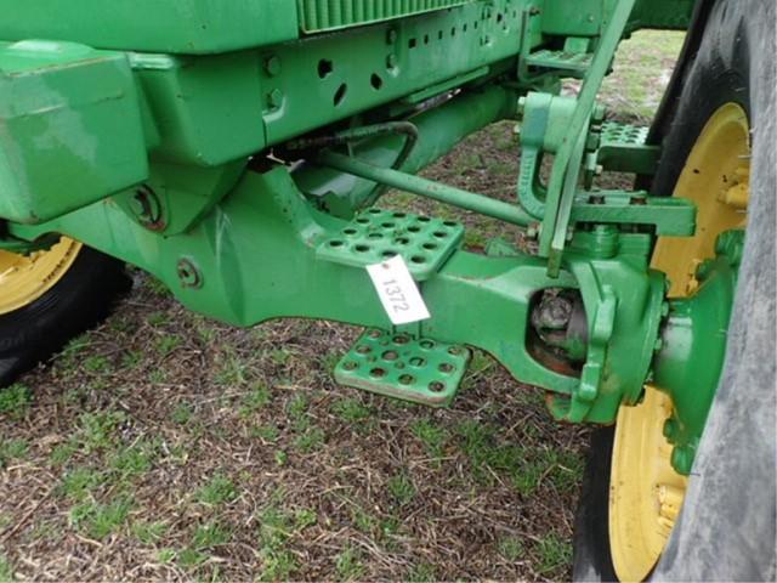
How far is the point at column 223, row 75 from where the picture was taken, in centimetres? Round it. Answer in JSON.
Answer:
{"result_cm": 156}
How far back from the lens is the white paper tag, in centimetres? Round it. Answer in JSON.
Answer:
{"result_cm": 173}
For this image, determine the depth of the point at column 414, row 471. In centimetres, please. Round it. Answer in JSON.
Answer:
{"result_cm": 232}
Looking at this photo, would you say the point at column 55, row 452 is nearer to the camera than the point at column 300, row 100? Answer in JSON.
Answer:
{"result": false}
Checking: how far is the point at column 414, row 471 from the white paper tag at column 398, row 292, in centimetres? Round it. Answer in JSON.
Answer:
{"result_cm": 71}
